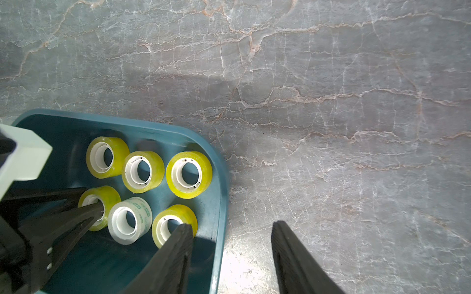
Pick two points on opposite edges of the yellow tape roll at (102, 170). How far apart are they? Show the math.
Real span ≈ 4.8 cm
Edges: (106, 177), (109, 137)
Apparent span = √((109 - 106)² + (177 - 137)²) = 40 px
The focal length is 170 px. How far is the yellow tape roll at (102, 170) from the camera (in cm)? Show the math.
Depth = focal length · real span / apparent span = 170 · 4.8 / 40 = 20.4 cm
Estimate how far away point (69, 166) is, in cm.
23.1
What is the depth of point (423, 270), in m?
0.15
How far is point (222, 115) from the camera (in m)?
0.19
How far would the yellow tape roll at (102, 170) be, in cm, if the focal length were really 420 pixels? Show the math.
Depth = focal length · real span / apparent span = 420 · 4.8 / 40 = 50.4 cm
